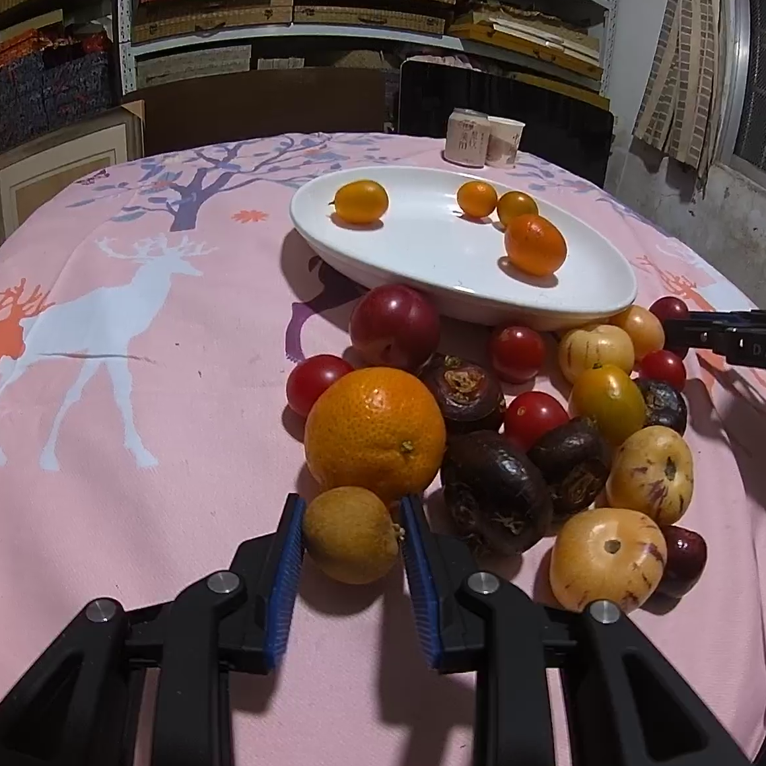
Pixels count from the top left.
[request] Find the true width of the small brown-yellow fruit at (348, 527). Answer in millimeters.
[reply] About 25 mm.
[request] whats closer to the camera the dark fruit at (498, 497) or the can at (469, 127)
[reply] The dark fruit is nearer.
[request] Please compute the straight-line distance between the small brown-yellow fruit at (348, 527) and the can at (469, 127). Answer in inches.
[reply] They're about 23.5 in apart.
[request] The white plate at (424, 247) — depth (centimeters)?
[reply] The depth is 27.3 cm.
